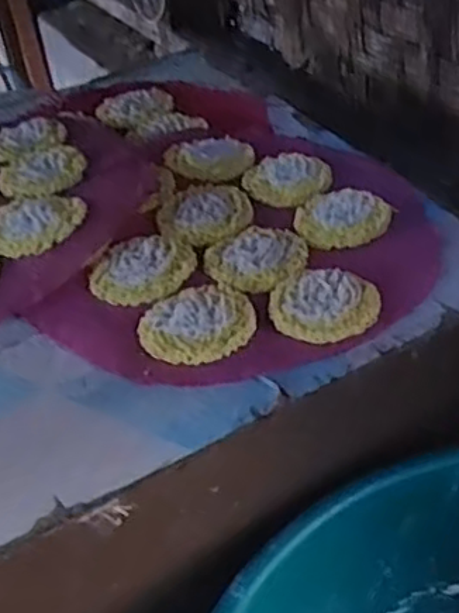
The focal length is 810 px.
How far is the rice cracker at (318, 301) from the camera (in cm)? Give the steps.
Opposite edges: (268, 306), (382, 306)
True size ≈ 8.2 cm
Size in pixels = 382 - 268 = 114 px
Depth = focal length · true size / size in pixels = 810 · 8.2 / 114 = 58.3 cm
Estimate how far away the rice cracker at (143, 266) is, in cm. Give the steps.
Opposite edges: (91, 293), (193, 249)
True size ≈ 8.7 cm
Size in pixels = √((193 - 91)² + (293 - 249)²) = 111 px
Depth = focal length · true size / size in pixels = 810 · 8.7 / 111 = 63.5 cm
